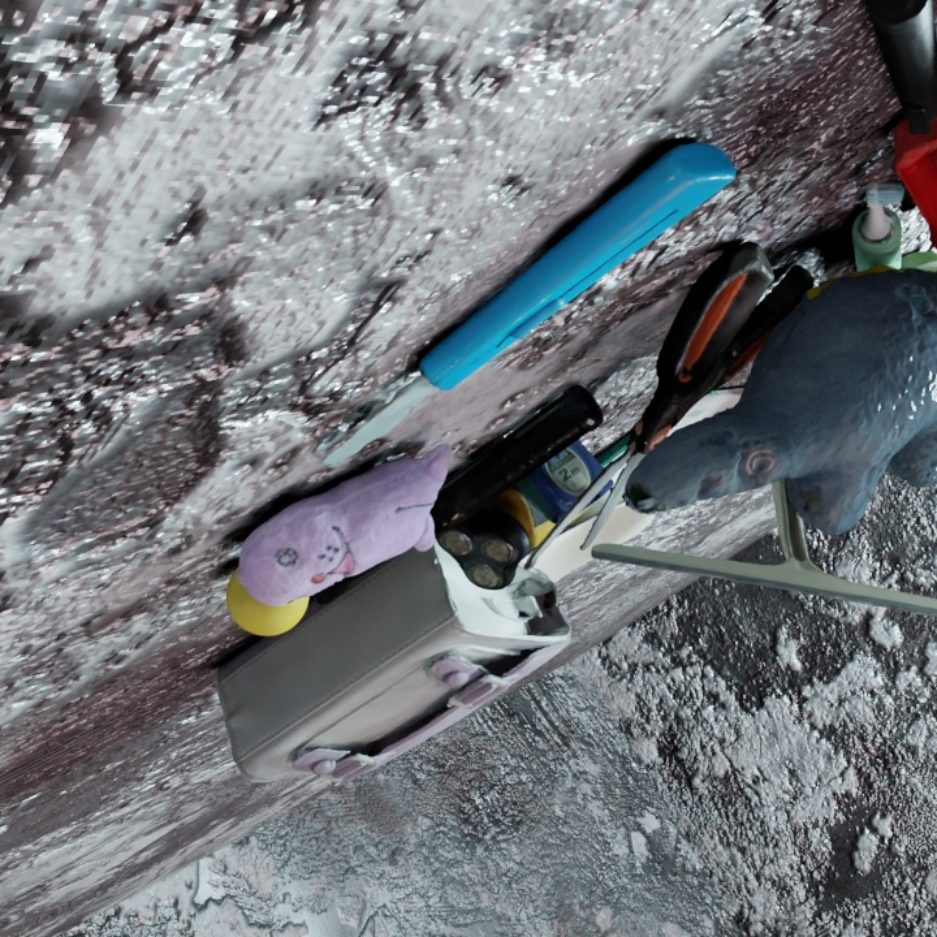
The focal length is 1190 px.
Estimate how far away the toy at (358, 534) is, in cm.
56.4
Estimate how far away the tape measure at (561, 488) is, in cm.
68.6
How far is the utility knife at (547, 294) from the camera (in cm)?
46.0
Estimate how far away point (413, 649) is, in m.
0.740
